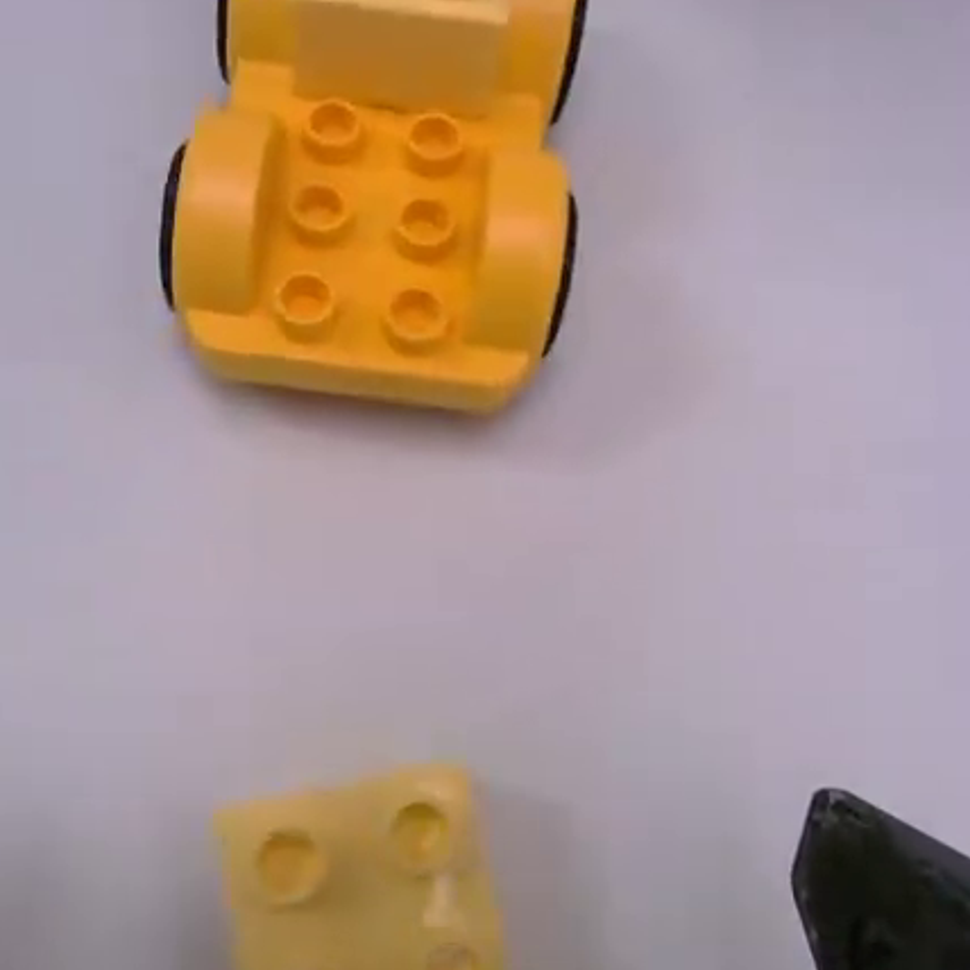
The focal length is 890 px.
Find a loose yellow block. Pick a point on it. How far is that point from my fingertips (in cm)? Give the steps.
Where the fingertips would meet: at (367, 846), depth ≈ 9.5 cm
Loose yellow block: at (370, 921), depth ≈ 10.6 cm
Ahead = object depth - fingertip depth = 10.6 - 9.5 = 1.1 cm
Right of the fingertips ≈ 0.0 cm
Down from the fingertips ≈ 1.3 cm
Total distance = sqrt(ahead^2 + right^2 + down^2) = sqrt(1.1^2 + 0.0^2 + 1.3^2) = 1.7 cm
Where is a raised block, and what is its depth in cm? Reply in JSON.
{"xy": [404, 44], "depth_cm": 13.2}
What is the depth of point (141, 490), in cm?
14.2
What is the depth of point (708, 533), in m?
0.144
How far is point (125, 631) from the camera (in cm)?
13.4
